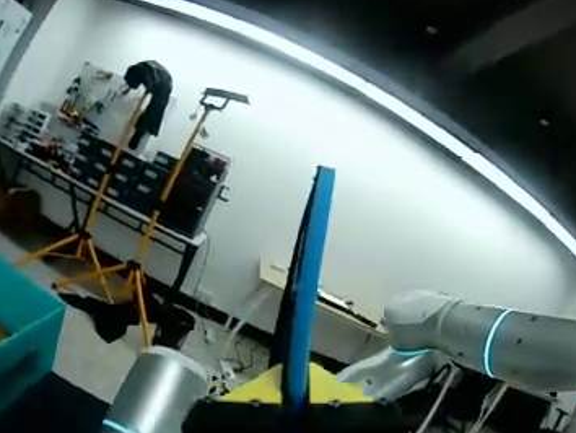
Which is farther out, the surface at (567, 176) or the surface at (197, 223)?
The surface at (567, 176) is further away.
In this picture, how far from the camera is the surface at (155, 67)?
Roughly 2.11 m.
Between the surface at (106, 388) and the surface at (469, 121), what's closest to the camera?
The closer one is the surface at (106, 388).
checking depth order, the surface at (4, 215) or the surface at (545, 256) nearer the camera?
The surface at (4, 215) is the nearer one.
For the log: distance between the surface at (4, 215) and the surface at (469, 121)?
approx 4.40 m
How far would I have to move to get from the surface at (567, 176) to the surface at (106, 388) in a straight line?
Somewhere around 4.66 m.
